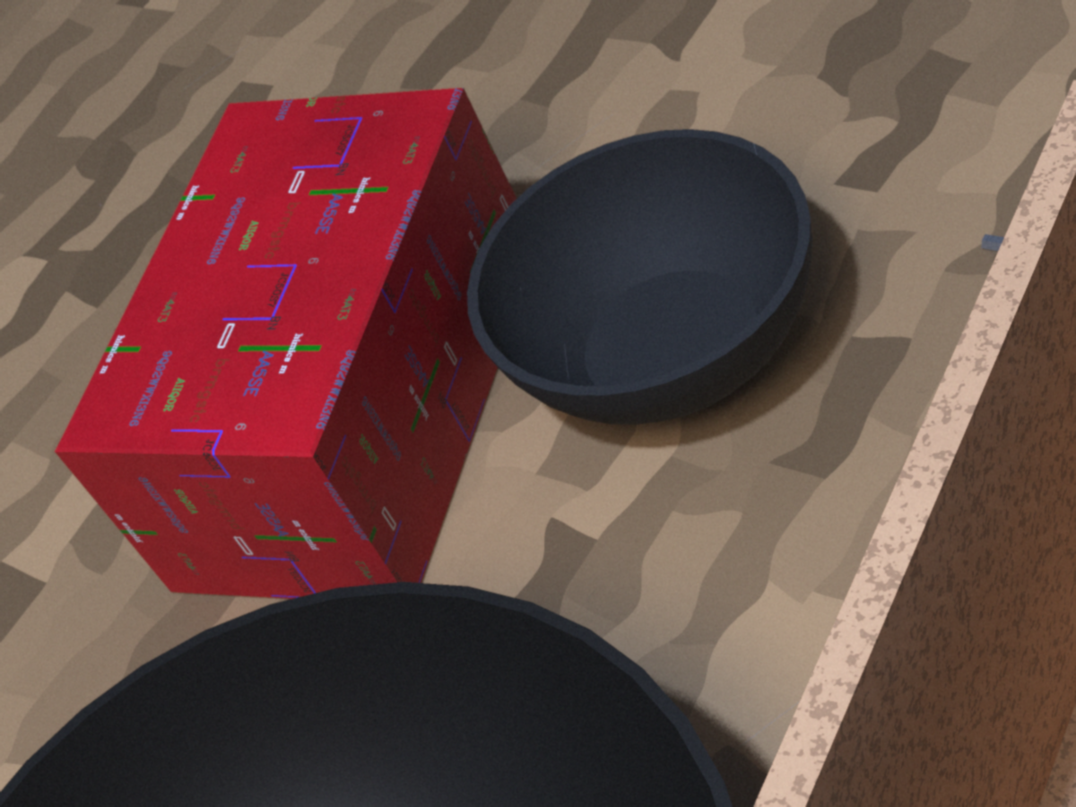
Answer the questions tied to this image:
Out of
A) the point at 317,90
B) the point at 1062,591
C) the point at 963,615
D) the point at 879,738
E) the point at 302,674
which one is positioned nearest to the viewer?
the point at 879,738

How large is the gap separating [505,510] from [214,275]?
10.0cm

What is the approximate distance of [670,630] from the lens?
492 millimetres

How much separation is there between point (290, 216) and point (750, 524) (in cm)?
15.0

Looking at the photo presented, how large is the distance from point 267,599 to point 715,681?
13.4 cm

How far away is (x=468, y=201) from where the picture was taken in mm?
552

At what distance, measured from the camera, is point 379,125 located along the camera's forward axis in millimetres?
549

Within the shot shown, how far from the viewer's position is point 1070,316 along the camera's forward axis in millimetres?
391

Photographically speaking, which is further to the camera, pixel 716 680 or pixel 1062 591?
pixel 716 680

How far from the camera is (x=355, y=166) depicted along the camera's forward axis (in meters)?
0.54

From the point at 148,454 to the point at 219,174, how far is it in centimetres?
10.0

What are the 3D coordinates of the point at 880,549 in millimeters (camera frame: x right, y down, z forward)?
(59, 25, 340)

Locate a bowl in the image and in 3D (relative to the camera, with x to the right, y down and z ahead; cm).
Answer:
(645, 276), at (3.1, -3.6, 56.7)

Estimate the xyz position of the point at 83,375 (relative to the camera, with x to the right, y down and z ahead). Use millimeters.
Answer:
(-144, -9, 629)

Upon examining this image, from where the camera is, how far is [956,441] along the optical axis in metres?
0.35

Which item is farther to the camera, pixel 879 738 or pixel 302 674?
pixel 302 674

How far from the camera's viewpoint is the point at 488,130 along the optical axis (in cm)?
64.0

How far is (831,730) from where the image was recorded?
0.32 m
